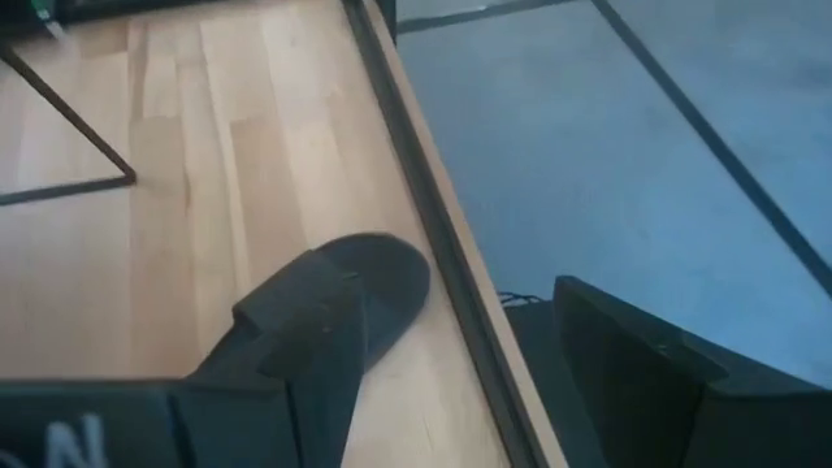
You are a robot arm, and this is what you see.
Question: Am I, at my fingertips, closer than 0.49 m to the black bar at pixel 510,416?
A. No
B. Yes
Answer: B

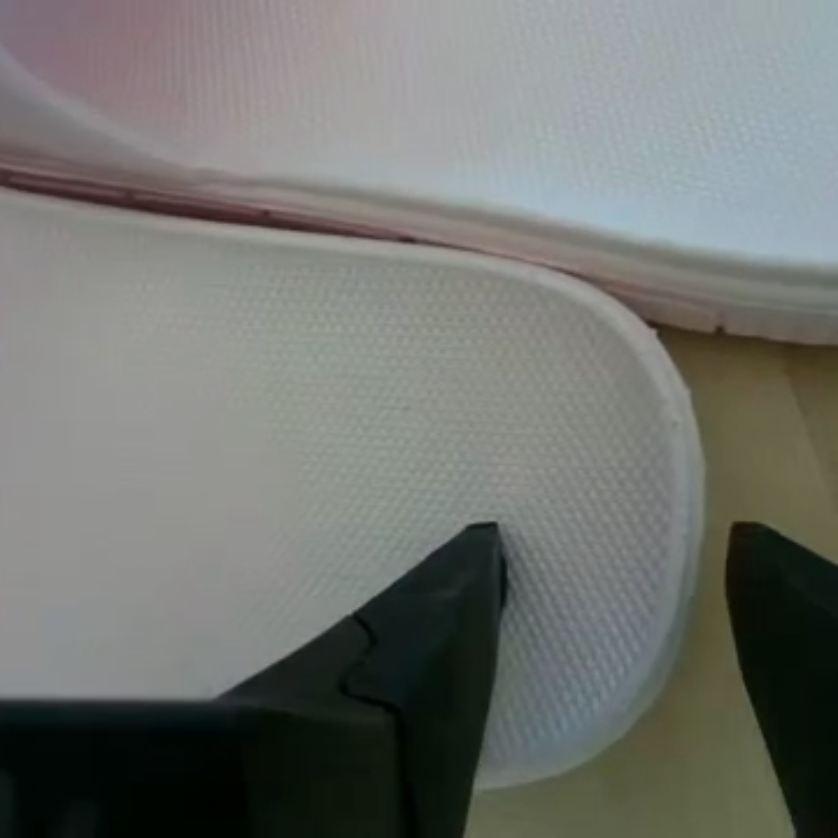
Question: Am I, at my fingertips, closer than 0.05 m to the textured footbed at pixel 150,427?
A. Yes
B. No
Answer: B

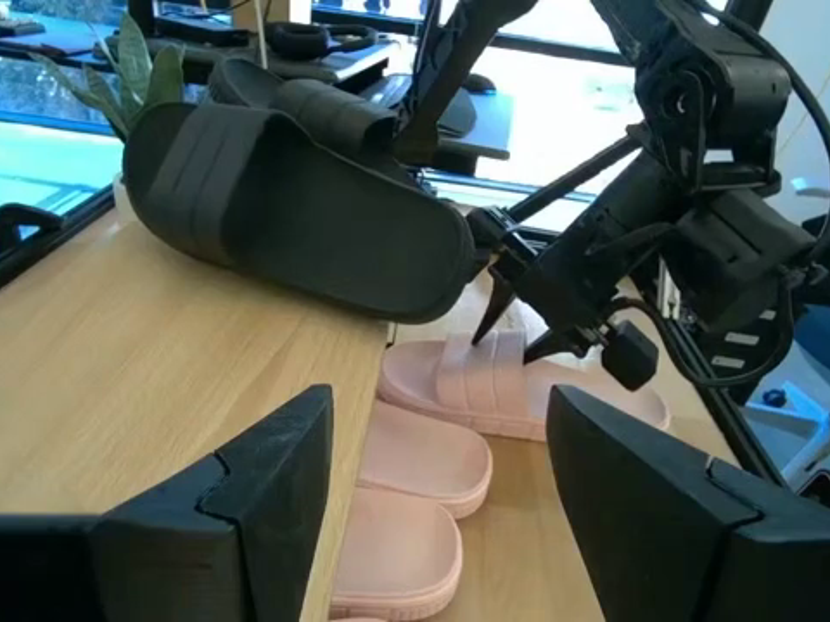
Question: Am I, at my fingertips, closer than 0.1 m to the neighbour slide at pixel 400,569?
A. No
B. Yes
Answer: A

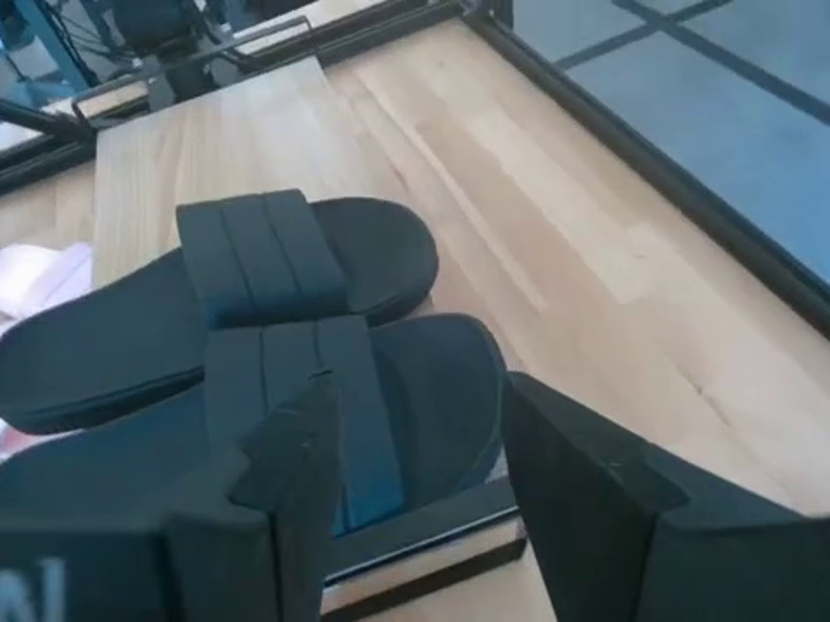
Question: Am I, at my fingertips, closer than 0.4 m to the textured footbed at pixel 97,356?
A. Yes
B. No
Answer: A

